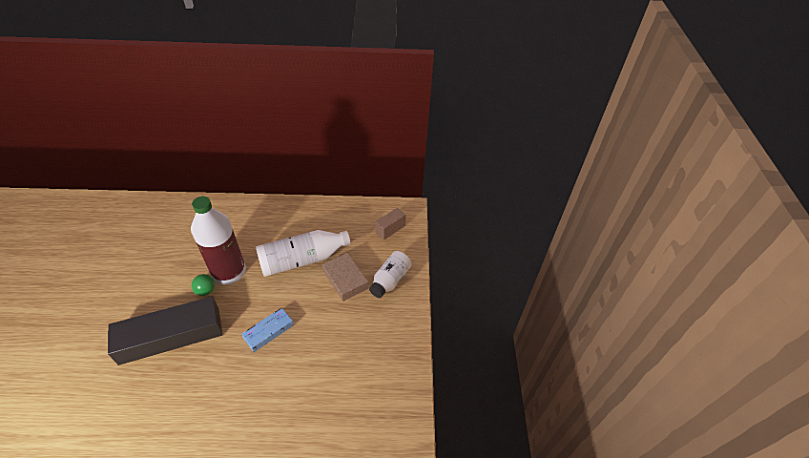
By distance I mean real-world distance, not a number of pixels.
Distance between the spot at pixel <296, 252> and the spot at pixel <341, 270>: 10 cm
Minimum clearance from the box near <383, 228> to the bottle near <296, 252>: 7 cm
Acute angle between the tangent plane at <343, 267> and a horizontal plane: 0 deg
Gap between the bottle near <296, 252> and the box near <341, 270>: 1 cm
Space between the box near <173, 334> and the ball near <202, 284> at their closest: 3 cm
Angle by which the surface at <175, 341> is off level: 89 deg
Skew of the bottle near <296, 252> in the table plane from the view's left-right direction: 21 deg
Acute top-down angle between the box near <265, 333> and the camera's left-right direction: 41 deg
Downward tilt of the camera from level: 50 deg
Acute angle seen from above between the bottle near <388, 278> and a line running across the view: 58 deg
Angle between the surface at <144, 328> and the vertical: 90 deg
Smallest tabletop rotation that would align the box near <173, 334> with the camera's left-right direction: 20 deg
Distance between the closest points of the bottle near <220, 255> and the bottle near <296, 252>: 3 cm
